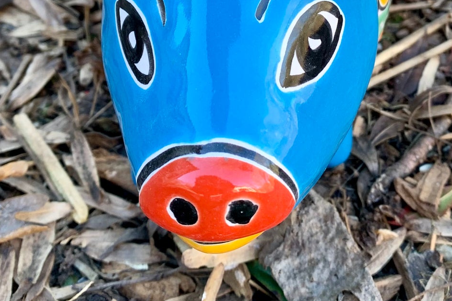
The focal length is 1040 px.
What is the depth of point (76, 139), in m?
0.363
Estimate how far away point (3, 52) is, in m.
0.397
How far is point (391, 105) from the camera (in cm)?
37.4
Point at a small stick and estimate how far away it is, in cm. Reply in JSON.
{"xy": [50, 166], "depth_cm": 35.8}
